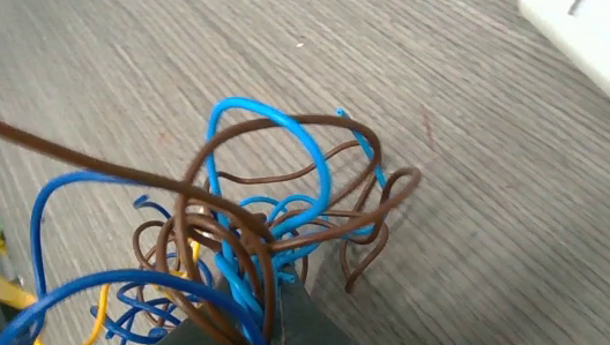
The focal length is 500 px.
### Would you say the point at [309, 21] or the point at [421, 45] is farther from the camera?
The point at [309, 21]

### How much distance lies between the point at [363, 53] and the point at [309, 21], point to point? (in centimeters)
3.1 cm

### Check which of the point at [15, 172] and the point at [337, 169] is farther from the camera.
The point at [15, 172]

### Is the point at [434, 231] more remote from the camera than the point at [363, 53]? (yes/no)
No

